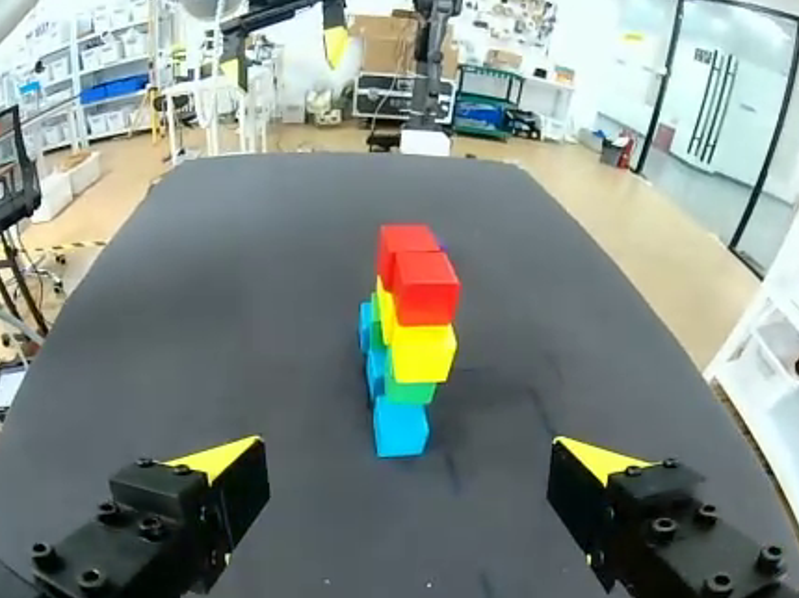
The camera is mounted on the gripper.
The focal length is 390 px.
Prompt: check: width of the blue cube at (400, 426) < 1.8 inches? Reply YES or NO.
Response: YES

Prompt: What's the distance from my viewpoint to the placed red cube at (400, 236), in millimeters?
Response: about 233 millimeters

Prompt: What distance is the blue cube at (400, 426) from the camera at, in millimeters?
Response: about 235 millimeters

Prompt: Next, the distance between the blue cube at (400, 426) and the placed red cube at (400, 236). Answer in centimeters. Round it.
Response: about 12 centimeters

